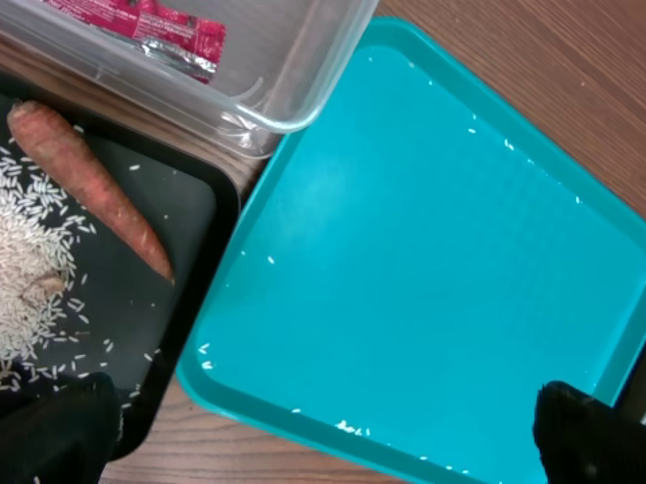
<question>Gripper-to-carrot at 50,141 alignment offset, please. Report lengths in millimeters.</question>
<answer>left by 150 mm / up by 19 mm</answer>
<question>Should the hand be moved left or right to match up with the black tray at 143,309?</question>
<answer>left</answer>
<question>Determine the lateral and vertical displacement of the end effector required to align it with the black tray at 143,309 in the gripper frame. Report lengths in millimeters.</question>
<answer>left by 121 mm / down by 91 mm</answer>
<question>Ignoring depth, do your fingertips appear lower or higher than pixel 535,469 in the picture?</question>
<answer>higher</answer>
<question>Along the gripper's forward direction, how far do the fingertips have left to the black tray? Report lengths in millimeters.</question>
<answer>~165 mm</answer>
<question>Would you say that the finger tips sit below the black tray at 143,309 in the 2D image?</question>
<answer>yes</answer>
